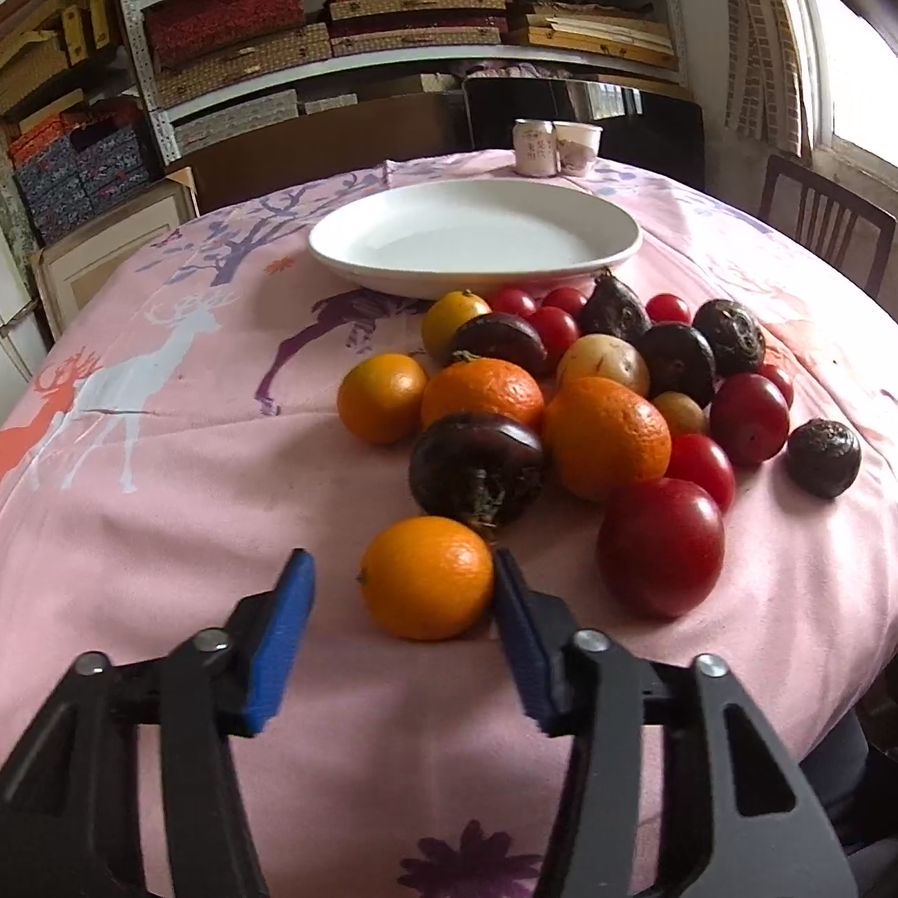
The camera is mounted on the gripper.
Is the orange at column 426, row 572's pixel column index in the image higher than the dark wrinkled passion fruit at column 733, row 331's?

No

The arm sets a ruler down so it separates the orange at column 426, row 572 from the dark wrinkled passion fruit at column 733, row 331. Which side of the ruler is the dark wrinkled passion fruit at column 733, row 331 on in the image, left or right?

Right

